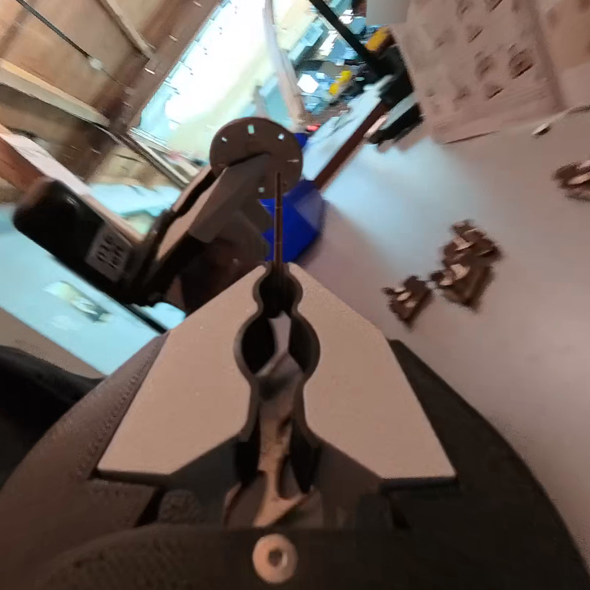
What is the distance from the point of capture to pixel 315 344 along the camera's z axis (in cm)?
9.4

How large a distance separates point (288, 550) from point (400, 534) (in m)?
0.016

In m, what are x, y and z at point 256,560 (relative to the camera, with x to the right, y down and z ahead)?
(-0.005, 0.036, 0.050)

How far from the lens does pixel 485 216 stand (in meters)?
0.265

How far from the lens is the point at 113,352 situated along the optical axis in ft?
14.710

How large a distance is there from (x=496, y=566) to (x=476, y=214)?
260 mm

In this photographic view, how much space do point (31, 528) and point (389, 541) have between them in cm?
5.2

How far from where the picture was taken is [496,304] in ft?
0.661

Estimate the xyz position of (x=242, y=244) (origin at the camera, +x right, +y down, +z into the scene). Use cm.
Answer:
(-3.5, -3.3, 24.6)

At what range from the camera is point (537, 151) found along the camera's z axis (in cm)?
26.7

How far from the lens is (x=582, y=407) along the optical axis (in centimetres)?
13.6

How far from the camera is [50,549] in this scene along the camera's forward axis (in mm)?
52

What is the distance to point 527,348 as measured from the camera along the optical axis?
0.555 ft

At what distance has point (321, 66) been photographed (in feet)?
15.454

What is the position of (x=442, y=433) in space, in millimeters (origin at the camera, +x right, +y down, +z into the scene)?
(28, 26, 72)
